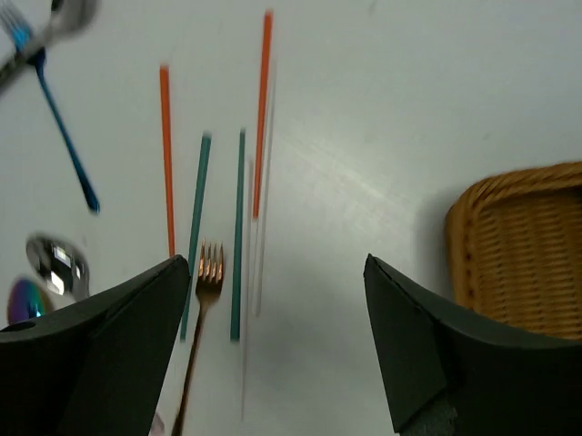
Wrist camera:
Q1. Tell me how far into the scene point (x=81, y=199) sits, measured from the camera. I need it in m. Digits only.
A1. 0.341

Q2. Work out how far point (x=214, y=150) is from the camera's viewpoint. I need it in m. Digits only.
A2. 0.327

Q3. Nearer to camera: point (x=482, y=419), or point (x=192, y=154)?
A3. point (x=482, y=419)

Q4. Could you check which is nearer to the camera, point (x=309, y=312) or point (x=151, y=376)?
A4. point (x=151, y=376)

